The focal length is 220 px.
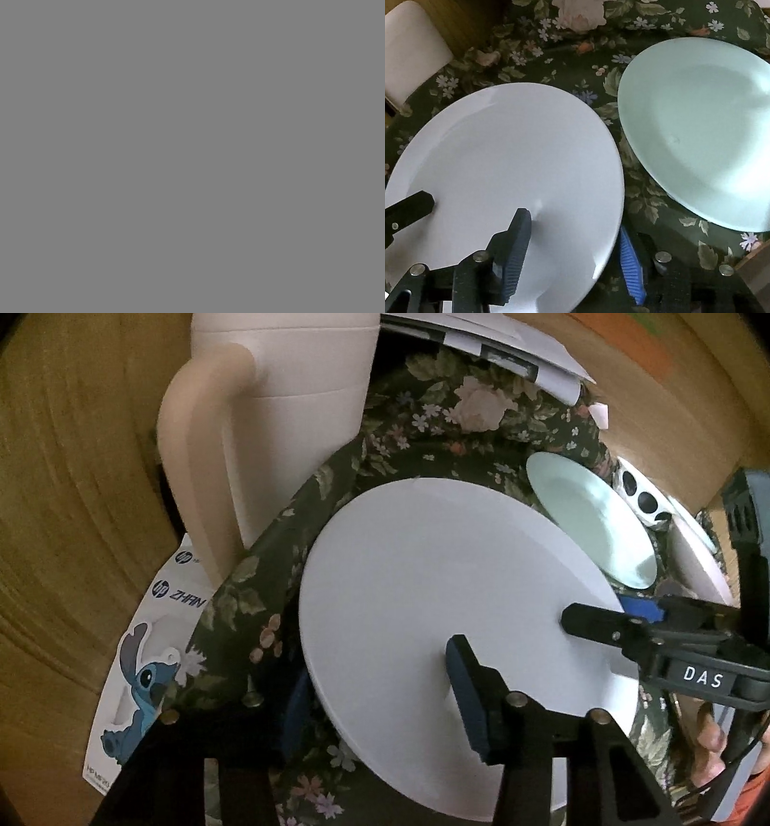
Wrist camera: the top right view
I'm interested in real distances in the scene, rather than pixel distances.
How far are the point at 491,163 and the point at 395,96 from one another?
120 mm

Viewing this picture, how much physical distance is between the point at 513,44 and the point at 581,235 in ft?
0.734

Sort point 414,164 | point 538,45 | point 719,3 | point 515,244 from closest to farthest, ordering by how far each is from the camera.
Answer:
point 515,244
point 719,3
point 414,164
point 538,45

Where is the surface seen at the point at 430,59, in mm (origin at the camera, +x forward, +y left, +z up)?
(149, 130, 87)

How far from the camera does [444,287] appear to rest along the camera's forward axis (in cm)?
5.8

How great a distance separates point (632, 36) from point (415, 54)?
20.6cm

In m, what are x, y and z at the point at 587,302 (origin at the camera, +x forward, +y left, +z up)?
(0.098, -0.006, -0.078)

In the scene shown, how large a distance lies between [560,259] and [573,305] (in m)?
0.026

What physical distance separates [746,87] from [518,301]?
24.2 centimetres

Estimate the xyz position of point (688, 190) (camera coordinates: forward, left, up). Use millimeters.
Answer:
(116, -65, -20)

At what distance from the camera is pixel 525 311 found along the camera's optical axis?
0.286 ft

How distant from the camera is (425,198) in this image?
13.8cm

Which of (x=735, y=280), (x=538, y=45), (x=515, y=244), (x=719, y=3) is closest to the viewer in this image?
(x=735, y=280)

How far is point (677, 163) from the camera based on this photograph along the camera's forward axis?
0.436 feet

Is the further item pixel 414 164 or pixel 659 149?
pixel 414 164

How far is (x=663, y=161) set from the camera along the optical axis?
0.426 ft

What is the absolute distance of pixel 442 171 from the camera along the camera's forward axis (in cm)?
16.3

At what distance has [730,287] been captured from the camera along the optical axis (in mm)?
52

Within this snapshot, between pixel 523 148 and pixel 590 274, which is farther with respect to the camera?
pixel 523 148

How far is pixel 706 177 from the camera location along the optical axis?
124mm

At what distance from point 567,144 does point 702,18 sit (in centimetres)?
16.4

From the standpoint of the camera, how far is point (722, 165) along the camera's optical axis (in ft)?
0.412

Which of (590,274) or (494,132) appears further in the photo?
(494,132)
